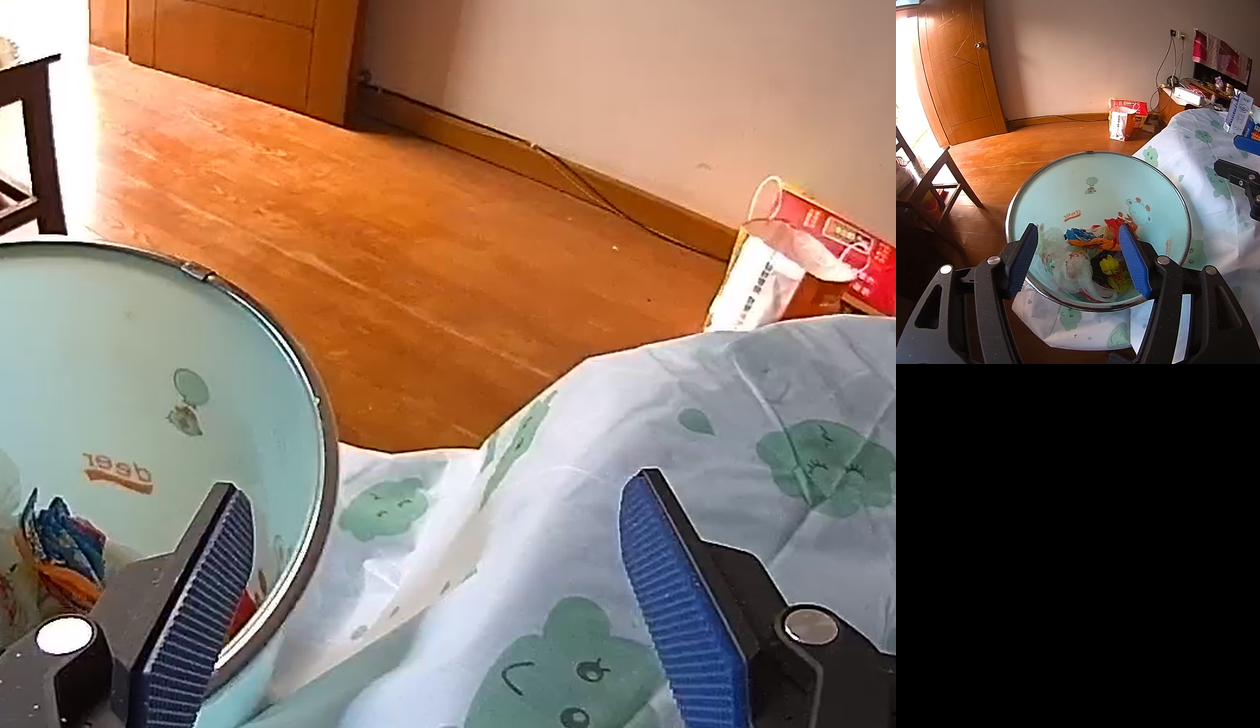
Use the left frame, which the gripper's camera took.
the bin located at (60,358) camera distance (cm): 30.4
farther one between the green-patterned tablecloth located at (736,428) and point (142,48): point (142,48)
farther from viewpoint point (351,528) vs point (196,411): point (351,528)
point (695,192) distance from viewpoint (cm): 161.8
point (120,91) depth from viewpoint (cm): 179.3
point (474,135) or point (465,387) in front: point (465,387)
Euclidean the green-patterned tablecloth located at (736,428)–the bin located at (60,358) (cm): 28.8
